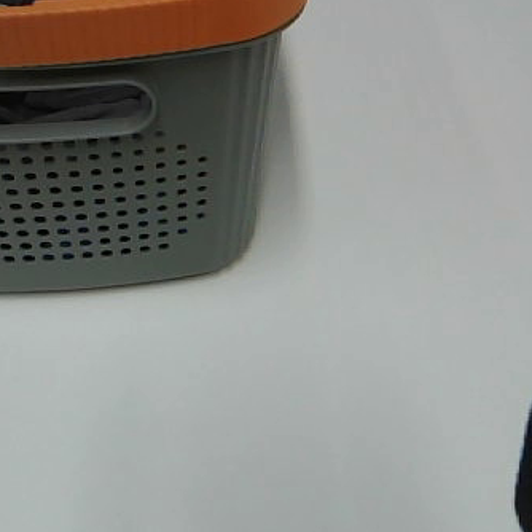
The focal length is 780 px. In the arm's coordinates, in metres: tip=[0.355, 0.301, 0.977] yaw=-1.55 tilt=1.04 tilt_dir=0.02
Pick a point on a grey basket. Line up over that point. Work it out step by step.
Grey basket: at (56, 206)
Where the gripper would land: below the picture
Offset right in the picture ≈ -0.072 m
Offset up in the picture ≈ 0.208 m
Picture right, in the arm's axes = (cos(yaw), sin(yaw)) = (cos(-1.55), sin(-1.55)) = (0.021, -1.000)
Picture up, in the arm's axes = (-sin(yaw), cos(yaw)) = (1.000, 0.021)
Move = offset right × picture right + offset up × picture up = -0.072 × (0.021, -1.000) + 0.208 × (1.000, 0.021) = (0.206, 0.076) m
Target = tip + move = (0.355, 0.301) + (0.206, 0.076) = (0.561, 0.377) m
Distance to move = √(0.206² + 0.076²) = 0.220 m
Already lined up (within 0.02 m)? 0.220 ≥ 0.02, so no
